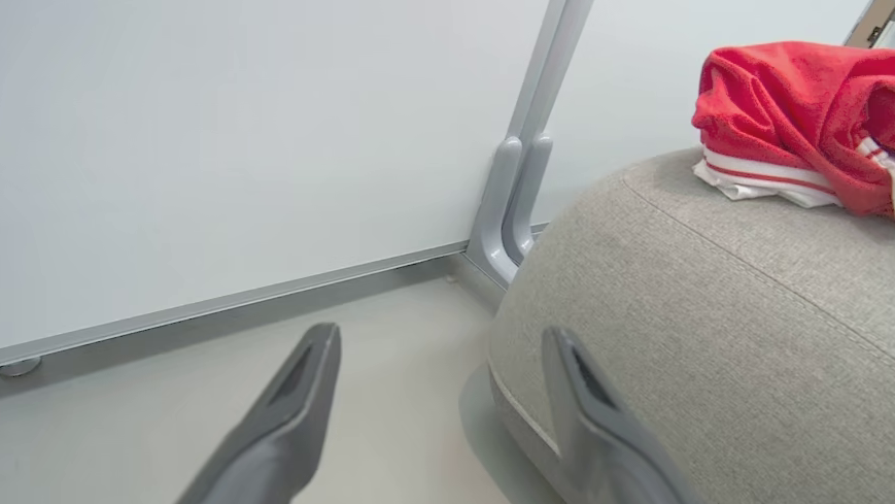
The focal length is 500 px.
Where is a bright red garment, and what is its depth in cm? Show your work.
Pixel: (798, 101)
Edges: (844, 207), (858, 48)
Apparent size = sqrt((858 - 844)^2 + (207 - 48)^2) = 160 px
Actual size: about 10.0 cm
Depth = focal length * actual size / apparent size = 500 * 10.0 / 160 = 31.2 cm
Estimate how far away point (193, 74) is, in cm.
39.1
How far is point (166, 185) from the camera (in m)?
0.432
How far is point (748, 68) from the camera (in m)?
0.336
